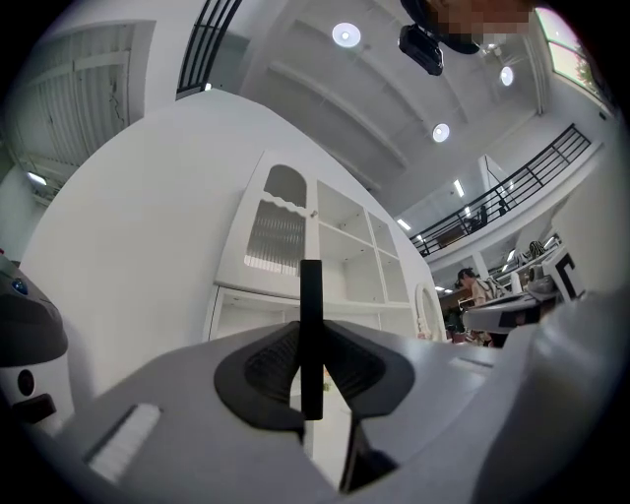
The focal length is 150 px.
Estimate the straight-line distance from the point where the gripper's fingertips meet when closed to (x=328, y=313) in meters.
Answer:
0.67

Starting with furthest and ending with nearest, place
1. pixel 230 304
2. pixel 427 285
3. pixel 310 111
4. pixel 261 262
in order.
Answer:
pixel 310 111 > pixel 427 285 > pixel 230 304 > pixel 261 262

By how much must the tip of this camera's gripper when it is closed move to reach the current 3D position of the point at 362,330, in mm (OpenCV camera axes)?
(24, -1, -24)

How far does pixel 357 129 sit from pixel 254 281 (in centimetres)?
552.4

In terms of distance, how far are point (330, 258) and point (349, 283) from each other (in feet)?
0.64

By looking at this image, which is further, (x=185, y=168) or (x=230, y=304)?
(x=185, y=168)

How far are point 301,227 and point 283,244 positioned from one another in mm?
111

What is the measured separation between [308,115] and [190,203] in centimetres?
489.4

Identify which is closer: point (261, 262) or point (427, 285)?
point (261, 262)

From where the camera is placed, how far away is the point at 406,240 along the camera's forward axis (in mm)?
2019

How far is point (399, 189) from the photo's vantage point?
5295 mm

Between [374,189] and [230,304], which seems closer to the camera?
[230,304]

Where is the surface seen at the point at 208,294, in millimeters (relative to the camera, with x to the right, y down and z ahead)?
(-380, 167, 460)

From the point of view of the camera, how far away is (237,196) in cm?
72.4

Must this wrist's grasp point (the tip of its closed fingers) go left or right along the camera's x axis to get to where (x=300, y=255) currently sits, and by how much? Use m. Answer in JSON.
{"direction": "left", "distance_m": 0.046}

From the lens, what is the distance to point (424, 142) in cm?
372.6

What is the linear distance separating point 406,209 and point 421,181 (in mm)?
1319

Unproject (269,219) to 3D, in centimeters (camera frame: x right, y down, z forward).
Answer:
(-14.2, -9.8, 46.5)

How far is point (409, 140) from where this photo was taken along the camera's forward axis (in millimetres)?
3861

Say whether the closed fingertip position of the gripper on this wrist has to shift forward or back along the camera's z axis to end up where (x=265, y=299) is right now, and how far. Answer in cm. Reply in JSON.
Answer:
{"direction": "forward", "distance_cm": 24.8}

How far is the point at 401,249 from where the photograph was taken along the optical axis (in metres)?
1.71

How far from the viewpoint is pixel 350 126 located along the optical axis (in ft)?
12.54

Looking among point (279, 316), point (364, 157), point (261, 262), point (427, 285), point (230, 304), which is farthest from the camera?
point (364, 157)

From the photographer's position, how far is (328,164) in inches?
64.20

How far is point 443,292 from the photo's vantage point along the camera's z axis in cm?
534.2

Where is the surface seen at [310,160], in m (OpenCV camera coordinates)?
(-0.023, -0.933, 1.427)

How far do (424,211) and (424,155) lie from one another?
7.819 feet
